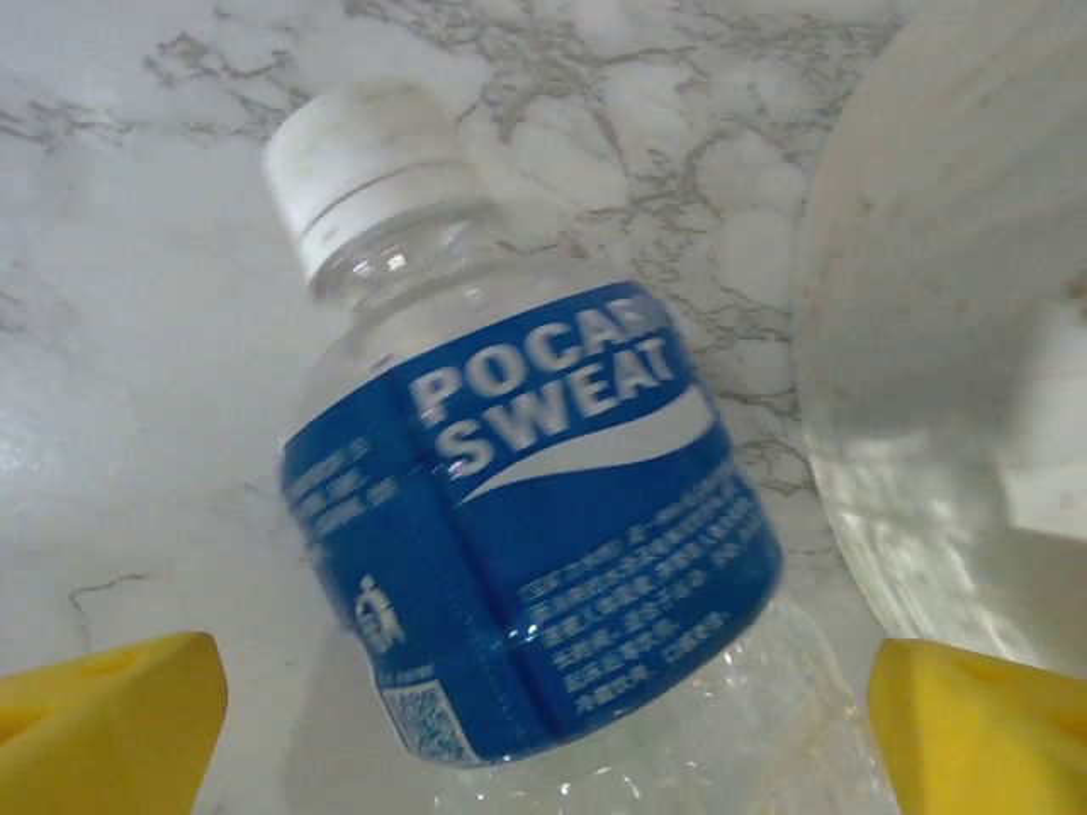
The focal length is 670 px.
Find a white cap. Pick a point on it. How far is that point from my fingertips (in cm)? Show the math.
Where the fingertips would meet: at (547, 671), depth: about 9.3 cm
White cap: at (371, 153), depth: about 13.9 cm
Ahead = object depth - fingertip depth = 13.9 - 9.3 = 4.6 cm
Right of the fingertips: about -3.6 cm
Down from the fingertips: about -9.0 cm
Straight-line distance = sqrt(ahead^2 + right^2 + down^2) = sqrt(4.6^2 + (-3.6)^2 + (-9.0)^2) = 10.7 cm
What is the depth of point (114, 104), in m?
0.132
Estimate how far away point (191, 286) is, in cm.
13.0
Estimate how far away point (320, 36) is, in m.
0.139
